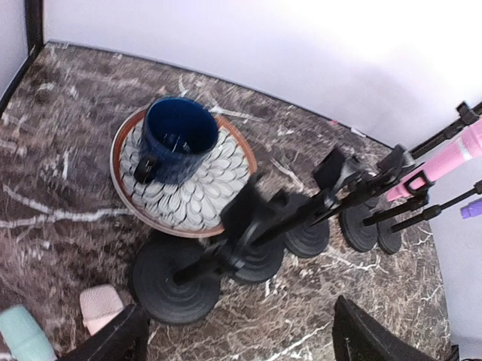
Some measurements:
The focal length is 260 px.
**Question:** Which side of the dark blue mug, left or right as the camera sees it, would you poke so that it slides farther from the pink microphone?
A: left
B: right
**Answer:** B

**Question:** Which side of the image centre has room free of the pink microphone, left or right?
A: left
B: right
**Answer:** A

